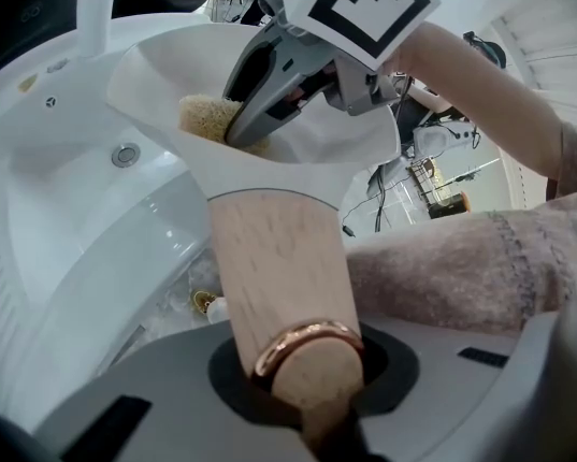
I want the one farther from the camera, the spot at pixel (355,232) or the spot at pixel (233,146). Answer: spot at pixel (355,232)
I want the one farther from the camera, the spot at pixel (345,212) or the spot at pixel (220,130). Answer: spot at pixel (345,212)
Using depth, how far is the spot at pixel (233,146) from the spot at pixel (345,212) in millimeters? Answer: 1564
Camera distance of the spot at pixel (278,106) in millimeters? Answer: 108
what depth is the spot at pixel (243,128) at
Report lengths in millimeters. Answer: 122
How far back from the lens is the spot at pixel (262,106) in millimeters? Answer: 104
